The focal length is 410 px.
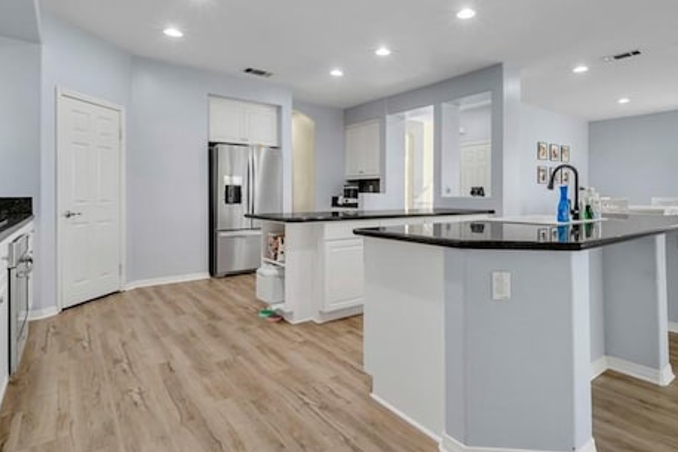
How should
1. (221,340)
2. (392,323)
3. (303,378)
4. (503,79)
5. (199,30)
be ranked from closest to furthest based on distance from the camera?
1. (392,323)
2. (303,378)
3. (221,340)
4. (199,30)
5. (503,79)

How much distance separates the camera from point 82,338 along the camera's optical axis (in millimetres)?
3305

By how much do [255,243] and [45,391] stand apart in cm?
309

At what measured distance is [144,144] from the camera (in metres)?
4.75

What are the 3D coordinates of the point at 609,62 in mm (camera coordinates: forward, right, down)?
(4382, 3187, -1923)

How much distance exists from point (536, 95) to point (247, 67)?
4387mm

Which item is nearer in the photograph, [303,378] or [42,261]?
[303,378]

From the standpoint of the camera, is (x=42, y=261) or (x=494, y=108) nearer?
(x=42, y=261)

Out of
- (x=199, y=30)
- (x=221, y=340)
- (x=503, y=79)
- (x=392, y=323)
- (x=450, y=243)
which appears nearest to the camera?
(x=450, y=243)

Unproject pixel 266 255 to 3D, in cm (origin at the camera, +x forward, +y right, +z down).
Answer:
(405, -68, 27)

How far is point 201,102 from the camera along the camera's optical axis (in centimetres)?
508

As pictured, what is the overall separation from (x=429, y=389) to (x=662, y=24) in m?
3.80

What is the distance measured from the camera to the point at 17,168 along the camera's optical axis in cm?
368

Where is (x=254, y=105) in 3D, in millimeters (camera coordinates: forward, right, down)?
(5635, -1142, -1673)

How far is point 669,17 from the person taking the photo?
3107mm

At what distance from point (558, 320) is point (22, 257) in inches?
120

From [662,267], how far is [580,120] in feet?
22.8

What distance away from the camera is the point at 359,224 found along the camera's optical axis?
3584mm

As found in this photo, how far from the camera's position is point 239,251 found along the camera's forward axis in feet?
17.6

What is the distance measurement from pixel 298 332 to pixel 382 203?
3190mm

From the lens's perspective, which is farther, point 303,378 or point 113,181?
point 113,181

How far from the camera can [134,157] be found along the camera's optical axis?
4.70m

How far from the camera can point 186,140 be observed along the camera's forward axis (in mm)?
5023
